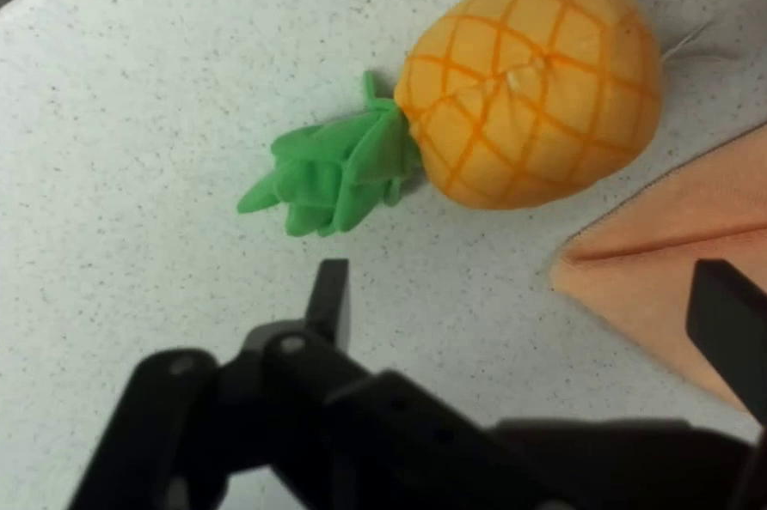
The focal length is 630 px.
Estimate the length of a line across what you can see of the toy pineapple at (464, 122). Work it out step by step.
True span ≈ 16.2 cm
Opposite edges: (289, 210), (649, 30)
Span in pixels = √((649 − 289)² + (210 − 30)²) = 402 px
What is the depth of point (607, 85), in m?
0.209
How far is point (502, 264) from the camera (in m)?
0.320
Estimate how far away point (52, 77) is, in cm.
26.8
